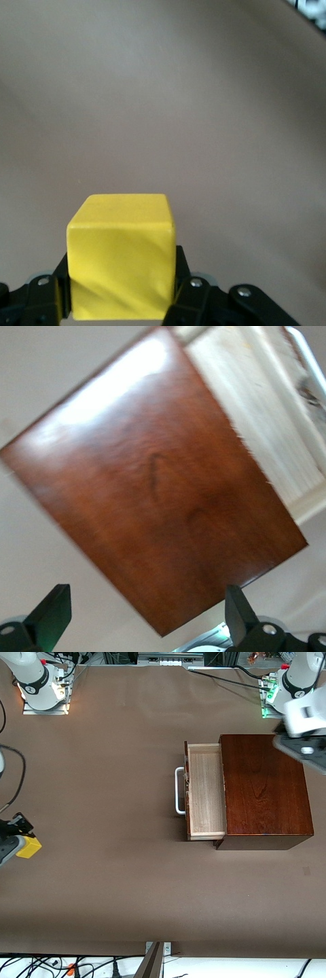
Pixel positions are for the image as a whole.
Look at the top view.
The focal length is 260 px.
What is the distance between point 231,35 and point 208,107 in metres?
0.110

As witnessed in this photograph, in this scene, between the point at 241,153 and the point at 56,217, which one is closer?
the point at 241,153

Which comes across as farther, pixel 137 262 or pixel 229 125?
pixel 229 125

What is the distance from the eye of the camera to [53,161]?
442 millimetres

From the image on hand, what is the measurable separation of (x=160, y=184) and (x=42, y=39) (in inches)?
12.15

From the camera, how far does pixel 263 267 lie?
42.9cm

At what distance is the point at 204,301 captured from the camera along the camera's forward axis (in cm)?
10.2

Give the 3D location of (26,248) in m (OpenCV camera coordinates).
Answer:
(-0.251, 0.157, 0.465)

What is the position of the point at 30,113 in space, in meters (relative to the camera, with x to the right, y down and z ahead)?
(-0.227, -0.086, 0.436)

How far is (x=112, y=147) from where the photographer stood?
1.410 ft

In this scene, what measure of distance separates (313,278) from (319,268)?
2.0 centimetres

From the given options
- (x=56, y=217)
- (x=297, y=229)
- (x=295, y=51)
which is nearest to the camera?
(x=295, y=51)

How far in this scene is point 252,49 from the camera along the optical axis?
39.5 centimetres

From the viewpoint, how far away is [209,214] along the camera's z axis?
1.403 ft

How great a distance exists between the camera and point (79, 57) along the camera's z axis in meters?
0.418

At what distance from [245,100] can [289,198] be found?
16.4 centimetres

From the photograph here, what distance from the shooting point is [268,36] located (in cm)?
39.1
